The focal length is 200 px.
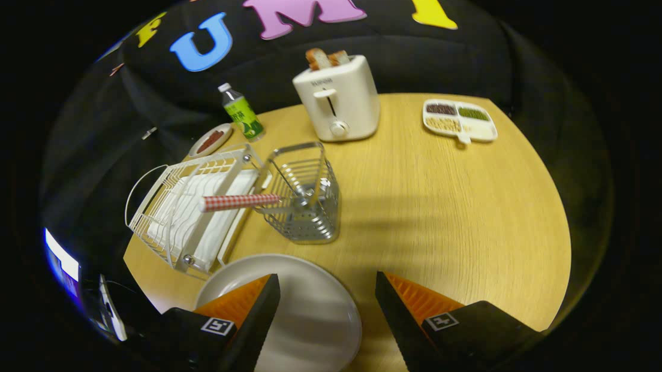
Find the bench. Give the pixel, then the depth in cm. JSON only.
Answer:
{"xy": [450, 217], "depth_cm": 21.1}

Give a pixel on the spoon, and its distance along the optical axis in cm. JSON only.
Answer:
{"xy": [239, 202], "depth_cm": 16.5}

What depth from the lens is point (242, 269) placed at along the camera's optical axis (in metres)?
0.214

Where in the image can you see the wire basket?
(305, 202)

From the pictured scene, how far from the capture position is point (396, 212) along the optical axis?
0.791 feet

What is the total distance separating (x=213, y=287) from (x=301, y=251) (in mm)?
134

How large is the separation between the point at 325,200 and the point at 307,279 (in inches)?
4.16

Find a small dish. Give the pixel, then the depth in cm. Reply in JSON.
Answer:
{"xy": [210, 140], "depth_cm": 58.2}

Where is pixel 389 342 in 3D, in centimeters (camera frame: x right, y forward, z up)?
(5.7, 12.0, -16.9)

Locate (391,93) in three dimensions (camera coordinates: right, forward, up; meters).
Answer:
(0.202, 0.573, 0.363)

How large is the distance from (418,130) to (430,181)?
0.162 metres

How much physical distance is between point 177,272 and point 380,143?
49.3cm

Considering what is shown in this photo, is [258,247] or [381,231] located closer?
[381,231]

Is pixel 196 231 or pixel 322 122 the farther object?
pixel 322 122

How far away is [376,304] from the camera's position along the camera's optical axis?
0.523 ft

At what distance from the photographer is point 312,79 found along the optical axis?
278mm

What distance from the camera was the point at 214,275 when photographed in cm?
19.4

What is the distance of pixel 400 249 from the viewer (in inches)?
7.91

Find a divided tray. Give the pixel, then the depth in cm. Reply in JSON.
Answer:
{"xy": [460, 121], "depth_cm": 31.7}

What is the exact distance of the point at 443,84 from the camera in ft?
1.642

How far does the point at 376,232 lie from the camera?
22.8 cm

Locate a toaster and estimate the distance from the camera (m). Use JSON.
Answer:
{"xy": [337, 100], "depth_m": 0.298}

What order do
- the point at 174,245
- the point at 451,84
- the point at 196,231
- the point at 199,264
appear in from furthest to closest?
the point at 451,84 > the point at 174,245 > the point at 199,264 > the point at 196,231
